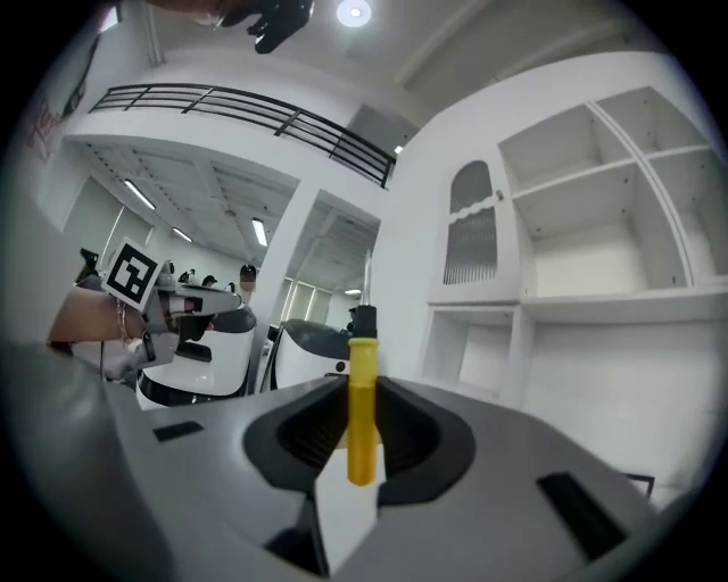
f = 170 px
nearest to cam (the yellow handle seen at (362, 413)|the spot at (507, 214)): the yellow handle seen at (362, 413)
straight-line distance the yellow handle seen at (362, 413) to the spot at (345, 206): 203 centimeters
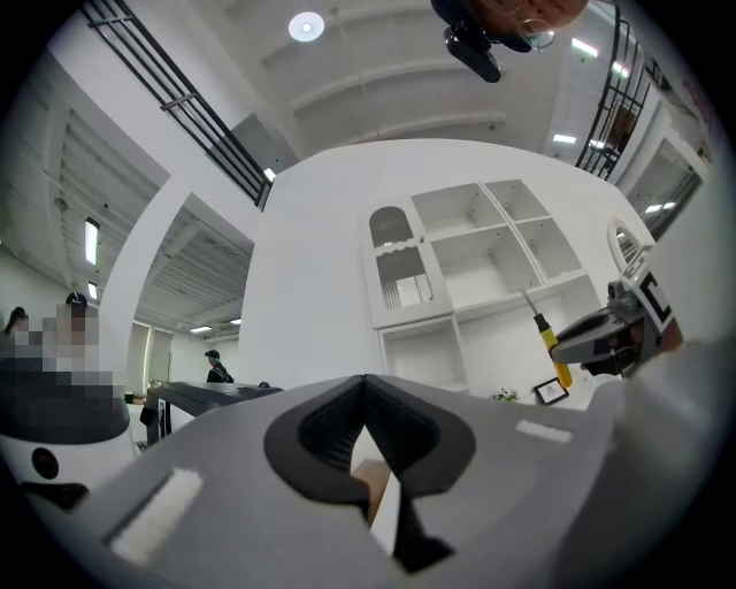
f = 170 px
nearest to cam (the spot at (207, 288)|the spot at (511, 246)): the spot at (511, 246)
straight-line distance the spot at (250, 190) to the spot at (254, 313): 171 centimeters
